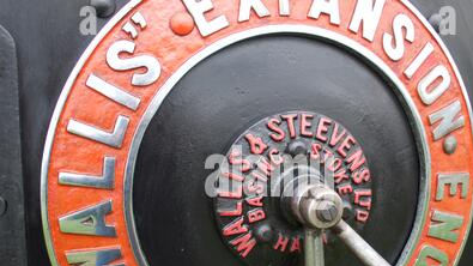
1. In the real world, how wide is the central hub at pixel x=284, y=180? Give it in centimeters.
Something like 22.2 cm.
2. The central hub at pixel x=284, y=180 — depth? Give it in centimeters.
It's about 139.9 cm away.
